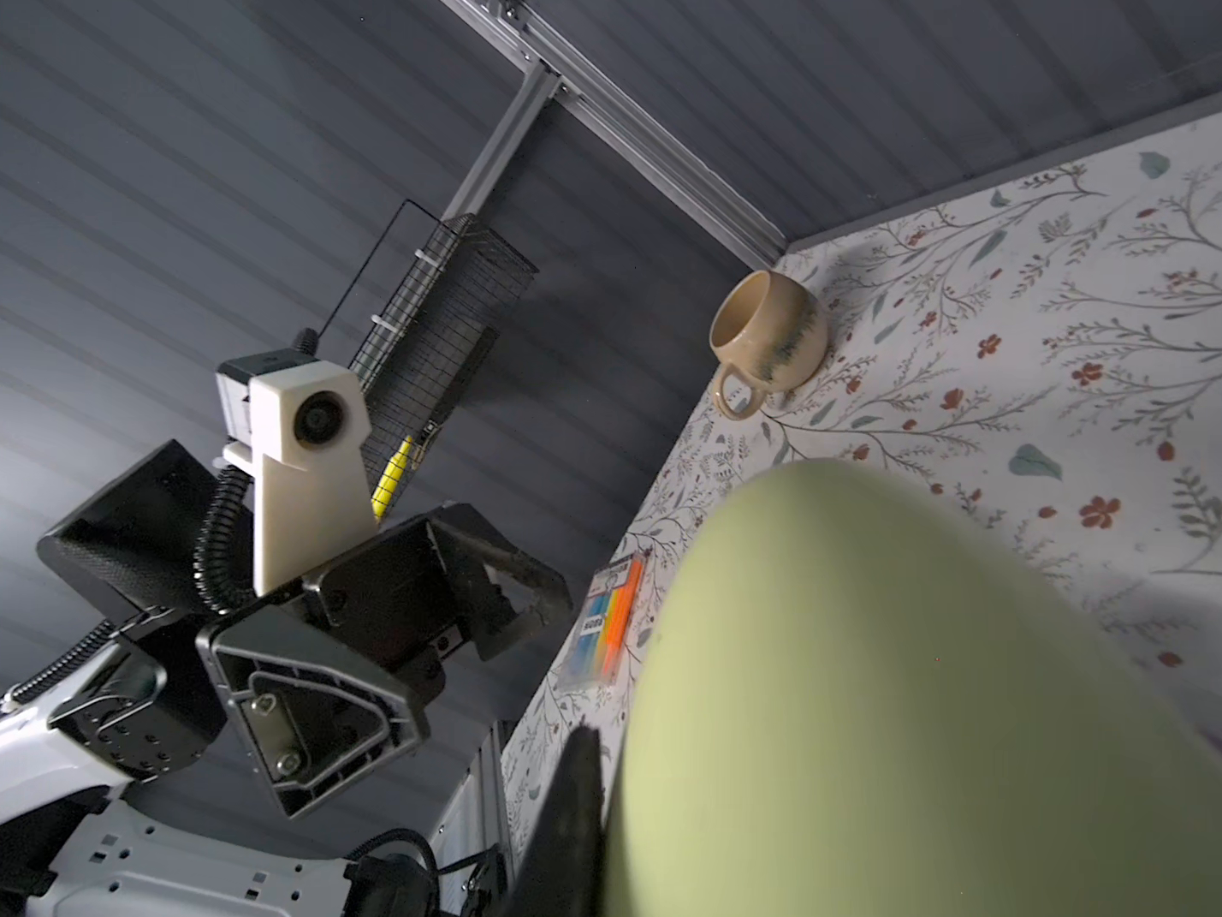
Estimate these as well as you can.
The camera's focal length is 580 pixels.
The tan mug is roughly ten centimetres across.
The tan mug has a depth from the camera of fifty-one centimetres.
